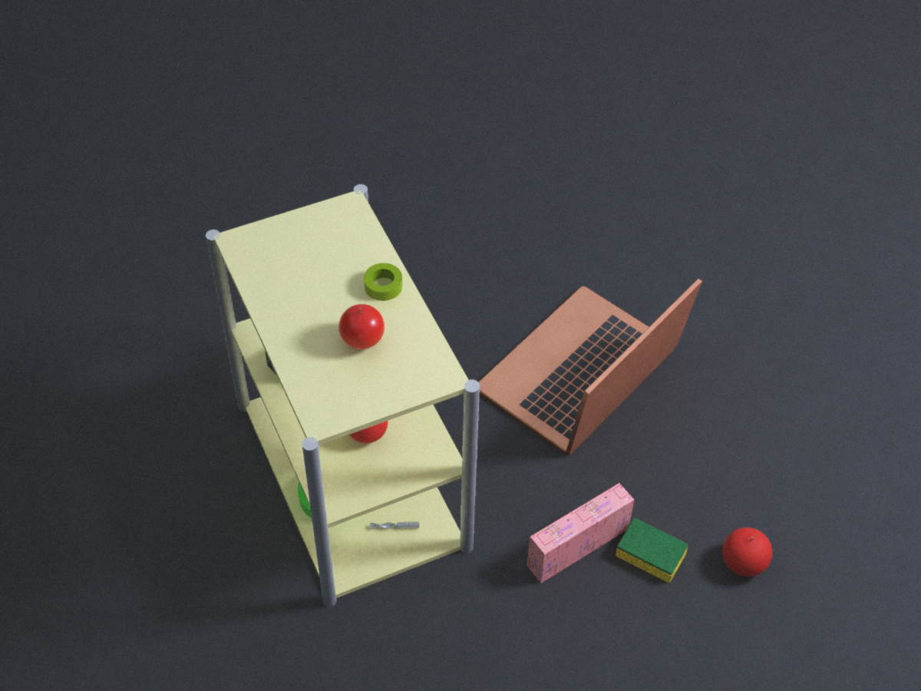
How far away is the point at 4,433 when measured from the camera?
7.730 ft

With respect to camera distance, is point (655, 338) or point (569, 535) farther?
point (655, 338)

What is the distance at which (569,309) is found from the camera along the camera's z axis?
252.4 centimetres

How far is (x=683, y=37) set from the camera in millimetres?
3010

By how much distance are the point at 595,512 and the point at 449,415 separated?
0.344 metres

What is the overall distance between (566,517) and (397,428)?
0.299m

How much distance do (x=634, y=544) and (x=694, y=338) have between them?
461 millimetres

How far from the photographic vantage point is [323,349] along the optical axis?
1931 millimetres

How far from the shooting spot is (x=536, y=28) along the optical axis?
3021mm

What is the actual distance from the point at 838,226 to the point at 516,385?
73.3 centimetres

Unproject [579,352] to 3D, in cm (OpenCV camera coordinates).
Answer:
(20.7, 1.1, 246.3)

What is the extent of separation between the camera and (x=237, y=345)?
7.399ft

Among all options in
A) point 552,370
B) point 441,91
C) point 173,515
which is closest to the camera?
point 173,515

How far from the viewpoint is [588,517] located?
2.166 meters

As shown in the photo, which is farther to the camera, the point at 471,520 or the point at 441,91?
the point at 441,91

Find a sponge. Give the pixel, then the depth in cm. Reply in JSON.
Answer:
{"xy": [651, 550], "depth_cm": 219.9}

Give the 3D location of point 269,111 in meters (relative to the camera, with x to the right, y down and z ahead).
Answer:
(-0.385, -0.472, 2.850)

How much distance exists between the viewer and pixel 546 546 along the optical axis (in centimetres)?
213.4

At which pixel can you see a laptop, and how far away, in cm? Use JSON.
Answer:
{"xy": [576, 360], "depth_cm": 245.1}
